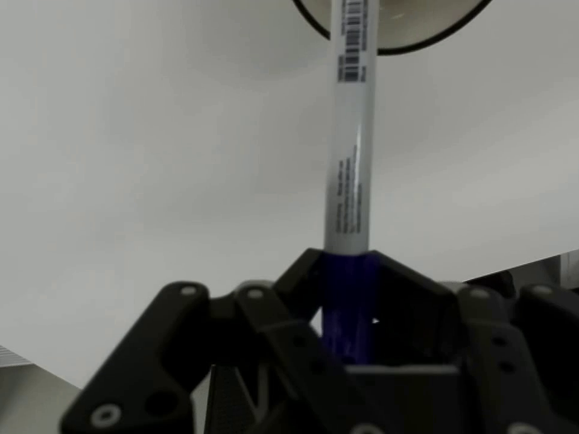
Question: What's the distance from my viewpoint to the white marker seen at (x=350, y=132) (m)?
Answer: about 0.148 m

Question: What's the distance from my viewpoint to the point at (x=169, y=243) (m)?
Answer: about 0.424 m

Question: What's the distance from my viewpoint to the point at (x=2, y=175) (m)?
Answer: about 0.361 m

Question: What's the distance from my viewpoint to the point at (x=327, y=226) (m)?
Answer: about 0.154 m

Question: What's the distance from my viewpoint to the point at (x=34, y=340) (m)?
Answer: about 0.542 m

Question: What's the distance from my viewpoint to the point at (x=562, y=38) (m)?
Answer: about 0.298 m

